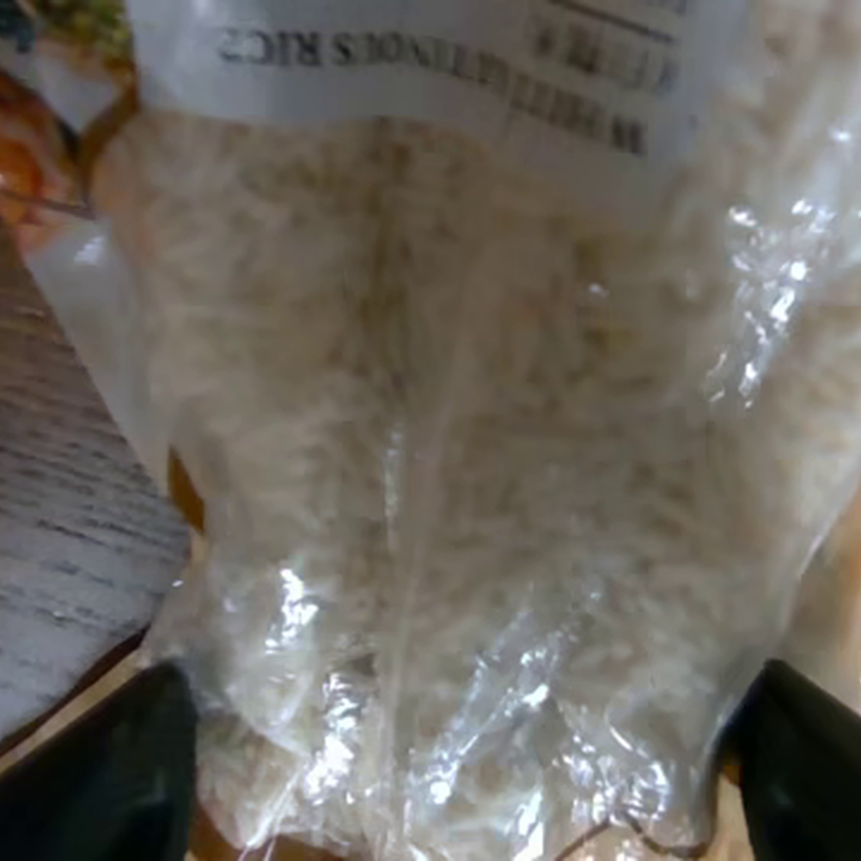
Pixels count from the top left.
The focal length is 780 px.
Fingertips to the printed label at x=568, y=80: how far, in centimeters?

Close to 7.1 cm.

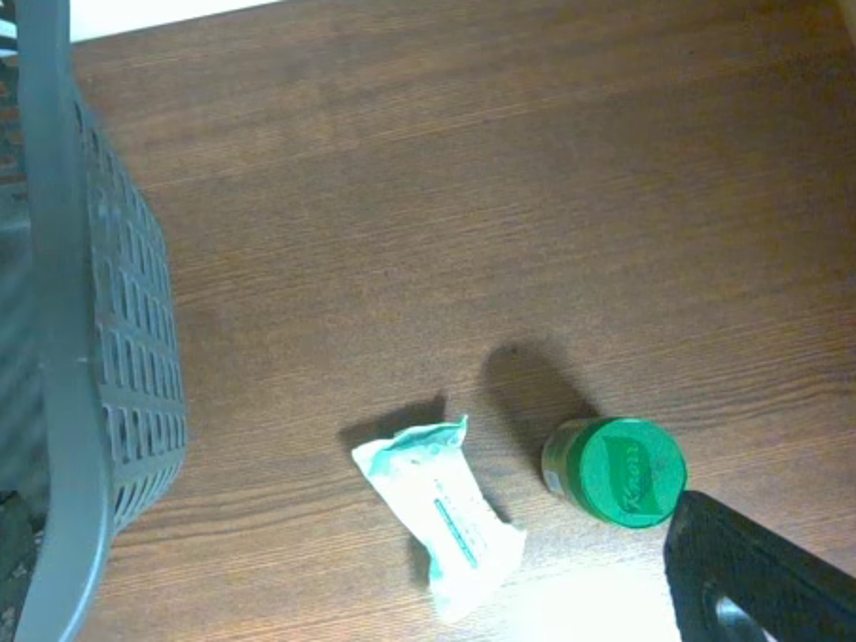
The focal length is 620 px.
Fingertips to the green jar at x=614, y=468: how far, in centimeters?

Close to 32.2 cm.

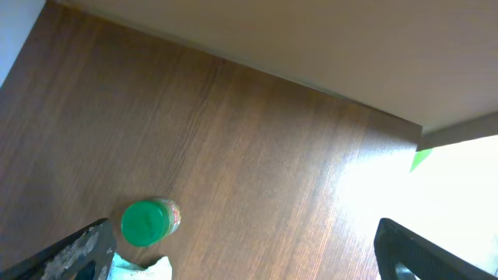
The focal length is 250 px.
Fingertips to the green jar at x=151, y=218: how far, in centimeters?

Close to 32.1 cm.

